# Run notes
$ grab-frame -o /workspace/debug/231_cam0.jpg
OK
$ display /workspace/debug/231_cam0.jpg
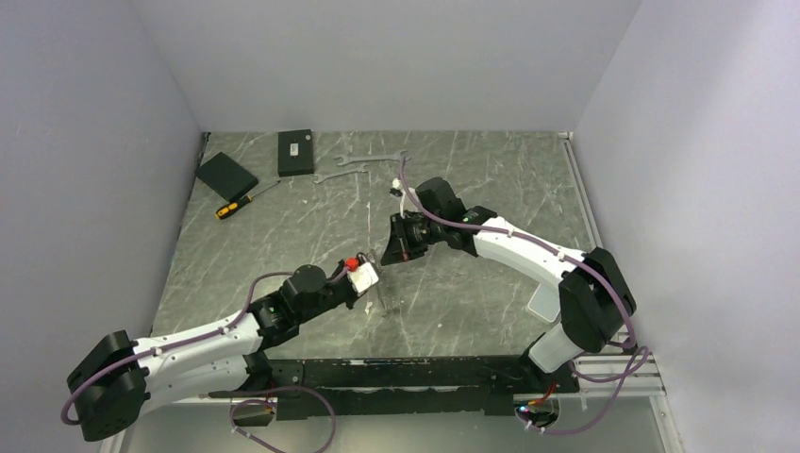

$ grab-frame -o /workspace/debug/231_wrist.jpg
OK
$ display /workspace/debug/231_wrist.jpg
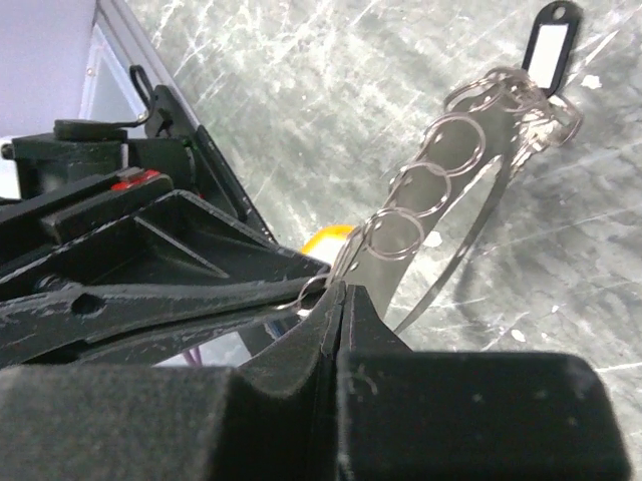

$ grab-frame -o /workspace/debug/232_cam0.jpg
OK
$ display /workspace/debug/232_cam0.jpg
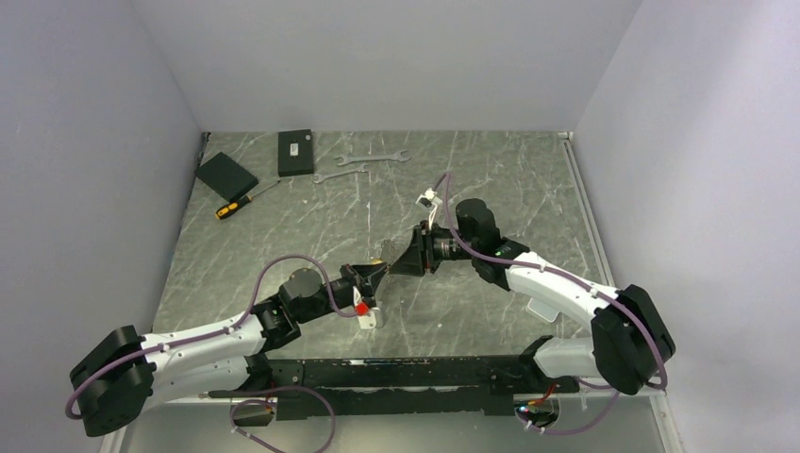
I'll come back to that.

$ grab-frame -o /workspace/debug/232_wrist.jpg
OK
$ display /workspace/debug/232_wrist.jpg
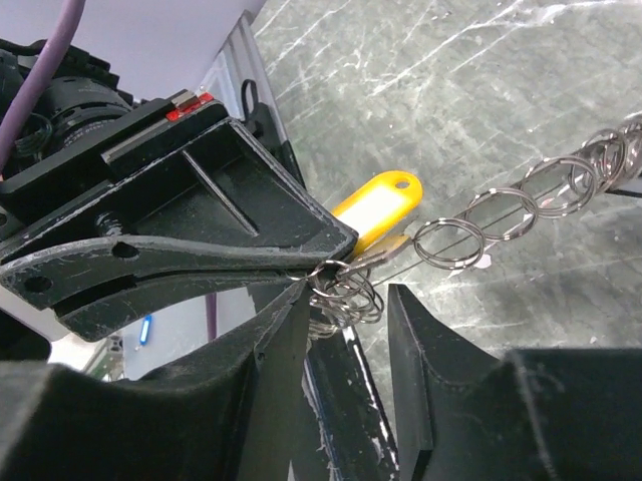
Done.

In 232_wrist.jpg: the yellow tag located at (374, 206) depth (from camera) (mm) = 160
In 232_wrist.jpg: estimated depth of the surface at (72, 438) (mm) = 37
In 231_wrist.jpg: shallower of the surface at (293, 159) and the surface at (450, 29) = surface at (450, 29)
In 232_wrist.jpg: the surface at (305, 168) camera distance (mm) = 470
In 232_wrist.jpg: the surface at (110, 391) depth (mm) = 42
